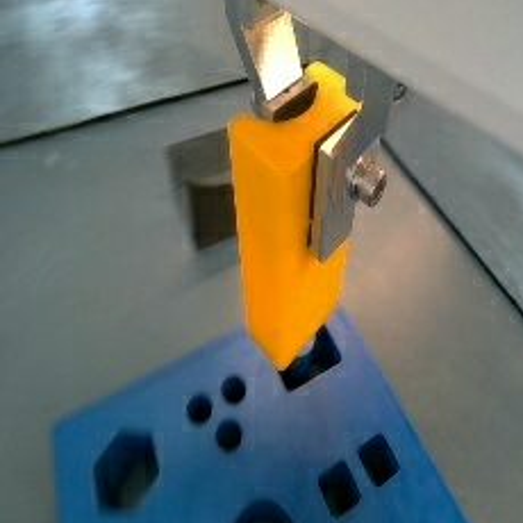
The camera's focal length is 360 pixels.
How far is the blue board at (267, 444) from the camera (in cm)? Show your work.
Physical size ≈ 24.9 cm
Edge pixels: (55, 444), (419, 444)
Size in pixels = 419 - 55 = 364 px
Distance from the camera = focal length × physical size / size in pixels = 360 × 24.9 / 364 = 24.6 cm
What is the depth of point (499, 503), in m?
0.283
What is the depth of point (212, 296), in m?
0.364
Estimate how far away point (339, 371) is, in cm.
27.6
